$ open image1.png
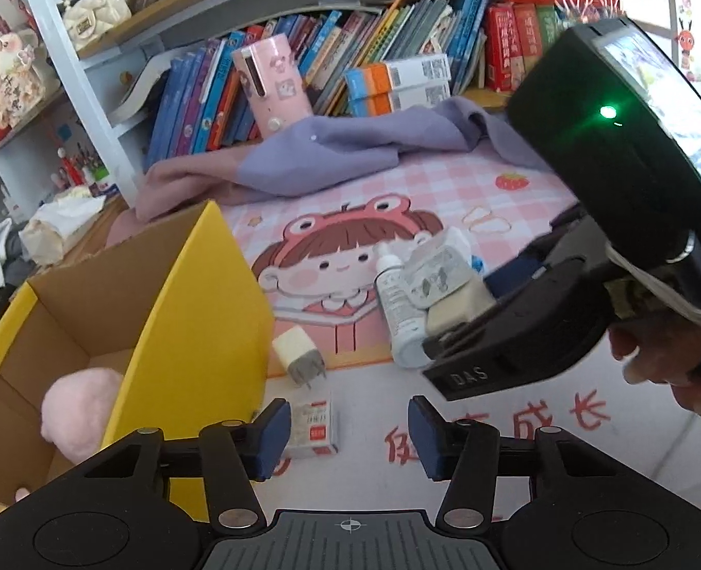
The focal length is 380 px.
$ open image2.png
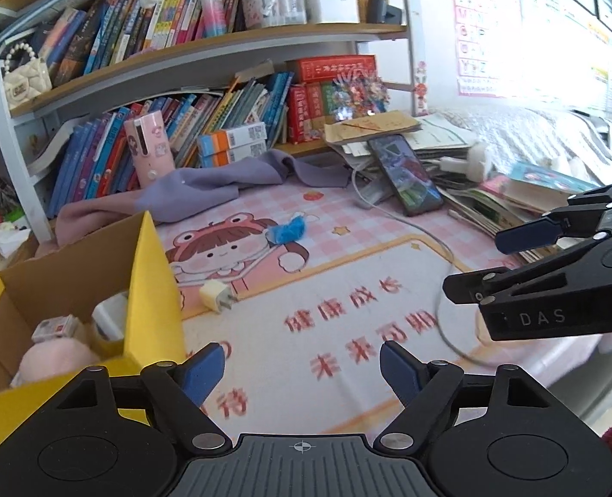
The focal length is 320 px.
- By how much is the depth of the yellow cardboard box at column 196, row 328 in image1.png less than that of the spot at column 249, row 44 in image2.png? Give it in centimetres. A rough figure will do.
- 41 cm
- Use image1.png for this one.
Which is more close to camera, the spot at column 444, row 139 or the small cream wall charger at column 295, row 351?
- the small cream wall charger at column 295, row 351
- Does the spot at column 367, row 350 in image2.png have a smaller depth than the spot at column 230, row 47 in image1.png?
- yes
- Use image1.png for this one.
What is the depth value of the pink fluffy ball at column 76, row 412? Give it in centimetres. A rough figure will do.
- 20 cm
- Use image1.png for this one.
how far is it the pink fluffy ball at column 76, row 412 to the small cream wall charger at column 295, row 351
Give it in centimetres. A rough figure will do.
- 16 cm
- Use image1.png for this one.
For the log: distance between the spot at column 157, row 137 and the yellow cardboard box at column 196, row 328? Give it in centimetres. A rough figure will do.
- 58 cm
